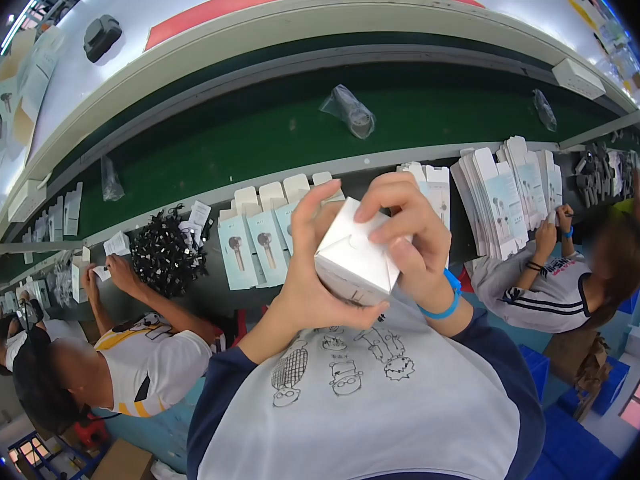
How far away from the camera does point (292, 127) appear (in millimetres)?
626

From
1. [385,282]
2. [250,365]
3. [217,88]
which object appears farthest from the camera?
[217,88]

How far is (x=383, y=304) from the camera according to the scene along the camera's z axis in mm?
196

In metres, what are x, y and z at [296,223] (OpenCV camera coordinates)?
(-0.018, -0.013, 0.187)

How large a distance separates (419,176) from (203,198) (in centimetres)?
57.0

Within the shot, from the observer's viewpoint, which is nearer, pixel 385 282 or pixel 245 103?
pixel 385 282

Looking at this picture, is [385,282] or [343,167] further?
[343,167]

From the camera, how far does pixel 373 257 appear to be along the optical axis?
0.173 metres

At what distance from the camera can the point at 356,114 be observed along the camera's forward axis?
554mm

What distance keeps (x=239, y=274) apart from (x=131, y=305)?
61.8cm

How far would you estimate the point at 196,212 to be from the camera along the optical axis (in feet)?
2.086

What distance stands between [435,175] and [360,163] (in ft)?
0.658

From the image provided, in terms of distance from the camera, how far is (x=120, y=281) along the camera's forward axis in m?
0.496

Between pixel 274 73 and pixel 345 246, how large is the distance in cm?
68.0

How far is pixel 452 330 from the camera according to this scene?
0.286 m

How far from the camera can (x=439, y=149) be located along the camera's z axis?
610mm

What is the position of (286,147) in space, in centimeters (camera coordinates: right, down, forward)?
(-9.1, -25.1, 63.4)

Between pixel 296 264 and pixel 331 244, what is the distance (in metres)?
0.040

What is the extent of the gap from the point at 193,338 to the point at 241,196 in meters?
0.385

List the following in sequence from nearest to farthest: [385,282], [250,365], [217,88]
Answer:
[385,282] < [250,365] < [217,88]

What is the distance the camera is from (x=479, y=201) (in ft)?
1.697

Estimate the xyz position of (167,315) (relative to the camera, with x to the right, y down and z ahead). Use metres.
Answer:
(-0.405, 0.202, 0.541)
